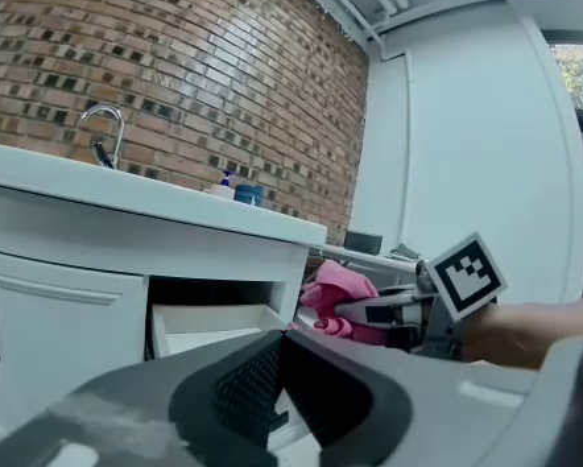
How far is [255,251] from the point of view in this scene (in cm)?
38.6

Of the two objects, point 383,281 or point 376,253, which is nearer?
point 376,253

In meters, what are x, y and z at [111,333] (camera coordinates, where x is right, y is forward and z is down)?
(-0.288, 0.231, 0.166)

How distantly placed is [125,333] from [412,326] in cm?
41.6

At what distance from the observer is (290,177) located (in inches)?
39.50

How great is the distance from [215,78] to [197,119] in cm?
21.5

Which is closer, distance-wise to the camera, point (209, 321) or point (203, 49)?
point (209, 321)

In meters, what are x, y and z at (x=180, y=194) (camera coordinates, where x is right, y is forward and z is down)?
(-0.155, 0.249, -0.054)

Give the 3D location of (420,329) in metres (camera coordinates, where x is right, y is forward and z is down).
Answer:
(0.145, 0.193, 0.107)

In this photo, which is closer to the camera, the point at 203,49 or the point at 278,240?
the point at 278,240

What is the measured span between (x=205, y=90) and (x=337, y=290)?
87.9 centimetres

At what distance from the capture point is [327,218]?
123.2cm

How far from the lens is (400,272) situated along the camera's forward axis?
1.877 feet

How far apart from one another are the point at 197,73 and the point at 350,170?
106.8 centimetres

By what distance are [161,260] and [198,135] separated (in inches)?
24.29

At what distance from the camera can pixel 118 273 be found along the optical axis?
235mm

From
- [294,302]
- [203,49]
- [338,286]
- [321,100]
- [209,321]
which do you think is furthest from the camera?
[321,100]

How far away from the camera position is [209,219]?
0.927 ft

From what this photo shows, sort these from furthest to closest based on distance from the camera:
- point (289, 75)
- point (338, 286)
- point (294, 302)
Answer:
point (289, 75) → point (294, 302) → point (338, 286)

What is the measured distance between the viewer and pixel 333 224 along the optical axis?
4.172ft

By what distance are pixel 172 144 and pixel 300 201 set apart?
26.67 inches

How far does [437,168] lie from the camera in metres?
0.997

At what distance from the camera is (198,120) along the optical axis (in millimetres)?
671
